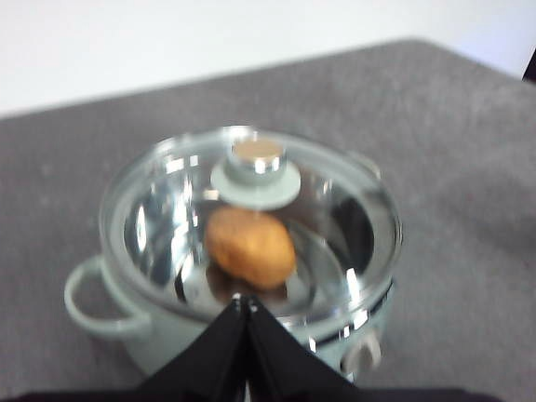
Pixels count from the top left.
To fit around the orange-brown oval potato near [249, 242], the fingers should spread 0.090 metres.
